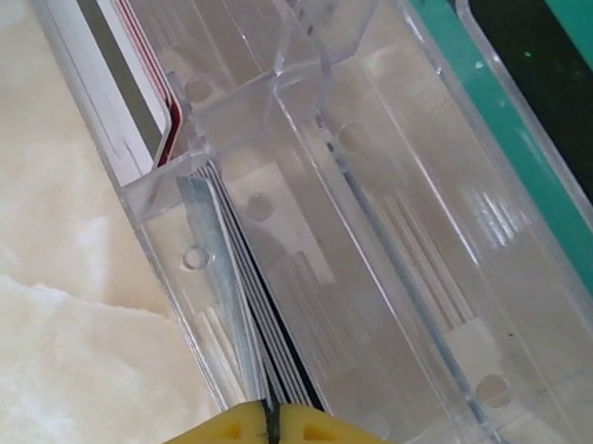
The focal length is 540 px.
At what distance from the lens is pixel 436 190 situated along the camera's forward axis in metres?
0.17

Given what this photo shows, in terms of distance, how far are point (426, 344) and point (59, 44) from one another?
149 mm

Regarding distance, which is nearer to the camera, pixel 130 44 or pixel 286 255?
pixel 130 44

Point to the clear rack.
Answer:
(384, 211)

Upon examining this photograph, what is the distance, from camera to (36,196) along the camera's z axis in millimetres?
166

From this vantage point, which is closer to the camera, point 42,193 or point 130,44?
point 130,44

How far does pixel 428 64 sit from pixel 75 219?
0.12 m

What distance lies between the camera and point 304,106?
0.564 feet

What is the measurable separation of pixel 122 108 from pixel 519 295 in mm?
124

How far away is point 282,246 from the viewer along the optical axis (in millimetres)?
163

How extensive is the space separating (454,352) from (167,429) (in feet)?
0.28

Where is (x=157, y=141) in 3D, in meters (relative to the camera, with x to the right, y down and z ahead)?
(-0.032, -0.019, 0.124)

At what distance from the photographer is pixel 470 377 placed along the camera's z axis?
0.517 feet

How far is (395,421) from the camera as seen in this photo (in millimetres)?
154

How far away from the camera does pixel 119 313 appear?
159 mm

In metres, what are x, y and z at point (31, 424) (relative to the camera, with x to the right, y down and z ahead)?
(-0.077, 0.059, 0.153)

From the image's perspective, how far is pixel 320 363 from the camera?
0.512 ft

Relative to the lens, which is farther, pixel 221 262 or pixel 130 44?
pixel 221 262
